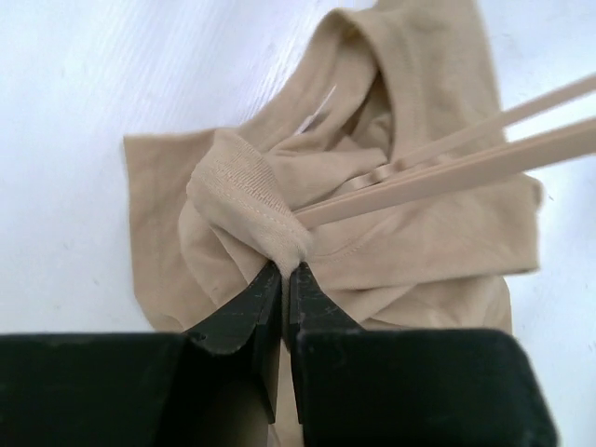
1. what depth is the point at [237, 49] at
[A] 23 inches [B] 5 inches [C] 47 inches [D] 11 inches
D
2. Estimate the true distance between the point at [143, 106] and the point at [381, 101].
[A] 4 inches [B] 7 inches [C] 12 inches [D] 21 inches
B
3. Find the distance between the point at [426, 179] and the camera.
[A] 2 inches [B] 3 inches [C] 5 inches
C
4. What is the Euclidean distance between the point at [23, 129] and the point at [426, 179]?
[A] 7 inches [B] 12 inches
B
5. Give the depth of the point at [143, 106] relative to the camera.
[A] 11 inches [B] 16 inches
A
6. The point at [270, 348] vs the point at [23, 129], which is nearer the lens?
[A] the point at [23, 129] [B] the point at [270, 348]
B
